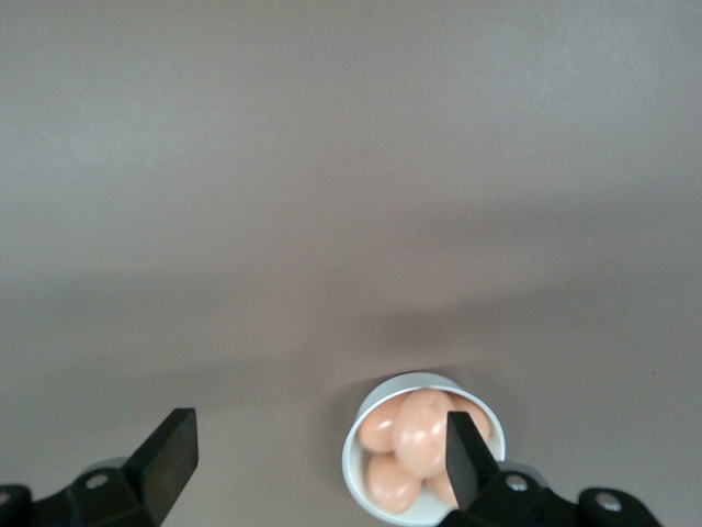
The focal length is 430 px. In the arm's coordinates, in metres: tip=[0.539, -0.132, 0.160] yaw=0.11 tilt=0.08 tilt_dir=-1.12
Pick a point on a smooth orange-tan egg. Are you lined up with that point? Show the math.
Smooth orange-tan egg: pixel (393, 488)
Where the gripper would land: (331, 300)
Offset right in the image ~ 0.044 m
Offset up in the image ~ -0.137 m
Image right, in the arm's axes = (cos(yaw), sin(yaw)) = (cos(0.11), sin(0.11)) = (0.994, 0.110)
Image up, in the arm's axes = (-sin(yaw), cos(yaw)) = (-0.110, 0.994)
Move = offset right * image right + offset up * image up = 0.044 * (0.994, 0.110) + (-0.137) * (-0.110, 0.994) = (0.059, -0.131) m
New position = tip + move = (0.539, -0.132) + (0.059, -0.131) = (0.598, -0.263) m
Length of the move = sqrt(0.059**2 + (-0.131)**2) = 0.144 m
Lined up (within 0.02 m)? 0.144 >= 0.02, so no
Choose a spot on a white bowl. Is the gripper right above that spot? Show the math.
White bowl: pixel (428, 511)
Where the gripper would land: (331, 300)
Offset right in the image ~ 0.075 m
Offset up in the image ~ -0.171 m
Image right, in the arm's axes = (cos(yaw), sin(yaw)) = (cos(0.11), sin(0.11)) = (0.994, 0.110)
Image up, in the arm's axes = (-sin(yaw), cos(yaw)) = (-0.110, 0.994)
Move = offset right * image right + offset up * image up = 0.075 * (0.994, 0.110) + (-0.171) * (-0.110, 0.994) = (0.093, -0.162) m
New position = tip + move = (0.539, -0.132) + (0.093, -0.162) = (0.632, -0.294) m
Length of the move = sqrt(0.093**2 + (-0.162)**2) = 0.187 m
Lined up (within 0.02 m)? 0.187 >= 0.02, so no
